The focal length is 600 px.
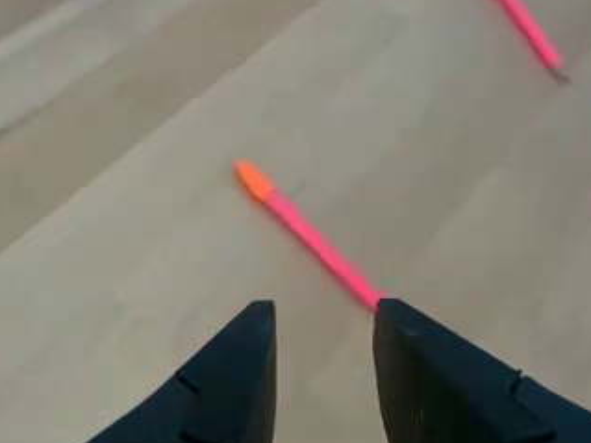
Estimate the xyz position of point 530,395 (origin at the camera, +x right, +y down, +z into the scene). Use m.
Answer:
(0.027, 0.020, 0.071)

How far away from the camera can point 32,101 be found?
0.301 m

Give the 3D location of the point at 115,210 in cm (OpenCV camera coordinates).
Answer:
(-8.7, -0.5, 28.7)

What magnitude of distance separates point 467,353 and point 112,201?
23.6 centimetres

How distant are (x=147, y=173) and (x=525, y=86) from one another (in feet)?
0.768

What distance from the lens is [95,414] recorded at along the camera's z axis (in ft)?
0.816

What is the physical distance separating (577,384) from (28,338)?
26.0cm

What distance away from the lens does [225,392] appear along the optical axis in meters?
0.070

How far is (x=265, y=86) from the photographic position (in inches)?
13.13

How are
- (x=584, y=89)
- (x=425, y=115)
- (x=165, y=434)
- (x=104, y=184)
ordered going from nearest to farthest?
(x=165, y=434) < (x=104, y=184) < (x=425, y=115) < (x=584, y=89)

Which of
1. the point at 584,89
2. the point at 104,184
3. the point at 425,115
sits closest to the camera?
the point at 104,184

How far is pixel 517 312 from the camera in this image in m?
0.309

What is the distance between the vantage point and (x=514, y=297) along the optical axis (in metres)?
0.312

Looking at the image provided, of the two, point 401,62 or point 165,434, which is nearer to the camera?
point 165,434

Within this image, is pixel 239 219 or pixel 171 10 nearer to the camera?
pixel 239 219

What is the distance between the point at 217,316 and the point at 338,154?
0.110 metres

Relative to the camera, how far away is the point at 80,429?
245 millimetres

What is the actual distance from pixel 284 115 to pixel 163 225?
9.1 cm

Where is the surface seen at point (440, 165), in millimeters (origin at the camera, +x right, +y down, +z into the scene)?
(79, -31, 335)

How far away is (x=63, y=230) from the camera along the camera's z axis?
27.7cm

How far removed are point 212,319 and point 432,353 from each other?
0.203 metres

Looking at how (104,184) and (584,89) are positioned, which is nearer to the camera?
(104,184)

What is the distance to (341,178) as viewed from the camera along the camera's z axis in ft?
1.047
